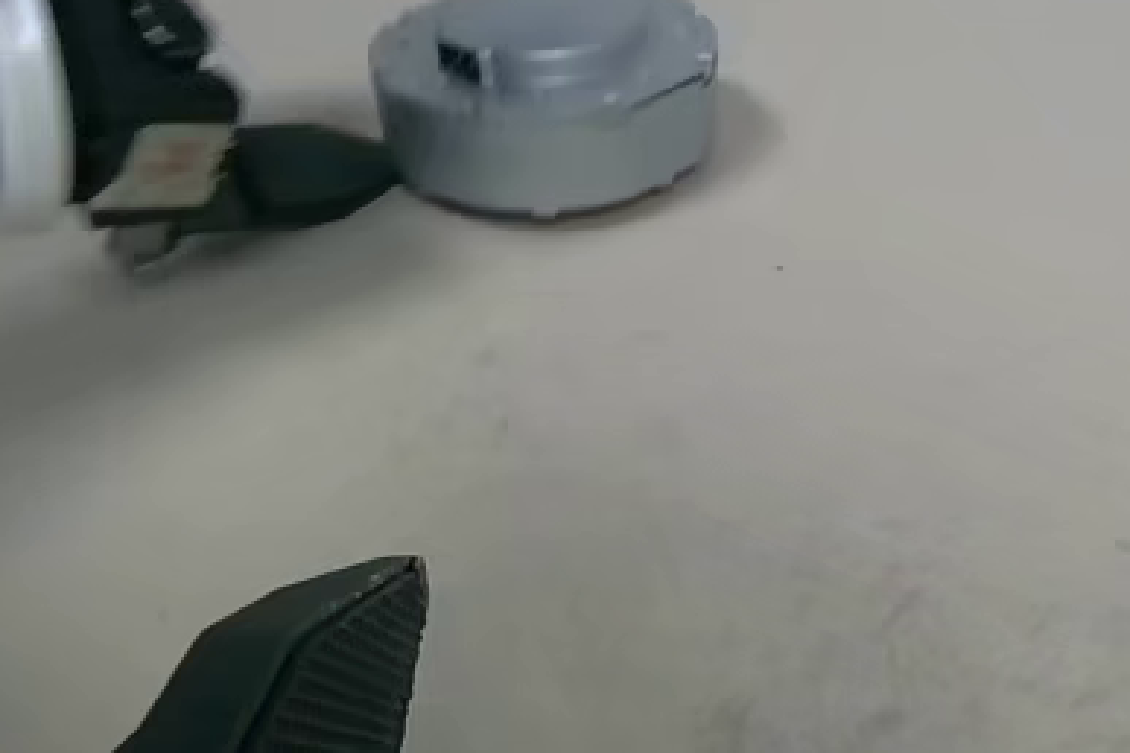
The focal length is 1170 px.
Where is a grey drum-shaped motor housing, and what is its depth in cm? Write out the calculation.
Pixel: (541, 97)
Endpoints: (378, 96), (713, 96)
Apparent span = 713 - 378 = 335 px
Real span ≈ 8.5 cm
Depth = focal length · real span / apparent span = 1170 · 8.5 / 335 = 29.7 cm
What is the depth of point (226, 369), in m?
0.260
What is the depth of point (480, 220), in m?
0.303
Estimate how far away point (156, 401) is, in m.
0.252
